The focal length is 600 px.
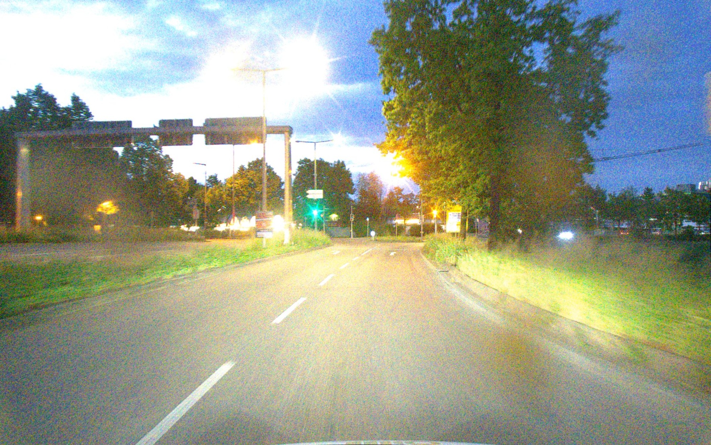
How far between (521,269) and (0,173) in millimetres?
56092

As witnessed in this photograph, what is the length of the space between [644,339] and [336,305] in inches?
236

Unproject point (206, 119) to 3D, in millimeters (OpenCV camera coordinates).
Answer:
(-9801, -5985, 37902)

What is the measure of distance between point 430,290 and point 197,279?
606 cm

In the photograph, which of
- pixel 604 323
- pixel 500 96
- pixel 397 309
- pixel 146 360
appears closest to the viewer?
pixel 146 360

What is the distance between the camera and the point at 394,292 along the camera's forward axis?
13662 millimetres

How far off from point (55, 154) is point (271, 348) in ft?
181

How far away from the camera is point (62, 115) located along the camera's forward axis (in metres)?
52.5

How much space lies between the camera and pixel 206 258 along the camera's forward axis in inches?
669

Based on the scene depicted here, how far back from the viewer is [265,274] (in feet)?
57.4

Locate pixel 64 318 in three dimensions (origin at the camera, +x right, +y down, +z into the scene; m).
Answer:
(-4.54, 1.45, 9.15)

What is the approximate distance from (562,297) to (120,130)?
34.5 metres

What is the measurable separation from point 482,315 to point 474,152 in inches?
405

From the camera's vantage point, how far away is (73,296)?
9.75 meters

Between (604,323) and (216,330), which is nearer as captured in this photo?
(604,323)

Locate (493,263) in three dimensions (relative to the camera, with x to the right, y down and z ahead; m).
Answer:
(2.85, 0.91, 12.86)

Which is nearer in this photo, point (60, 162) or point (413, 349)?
point (413, 349)

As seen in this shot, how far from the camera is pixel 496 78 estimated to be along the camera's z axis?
1835 centimetres

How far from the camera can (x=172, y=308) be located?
10406 mm

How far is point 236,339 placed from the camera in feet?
25.8

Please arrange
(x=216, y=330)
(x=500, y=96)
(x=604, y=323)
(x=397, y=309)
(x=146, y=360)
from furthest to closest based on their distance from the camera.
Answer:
(x=500, y=96) > (x=397, y=309) > (x=216, y=330) > (x=604, y=323) > (x=146, y=360)

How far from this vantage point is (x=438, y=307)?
11350 mm
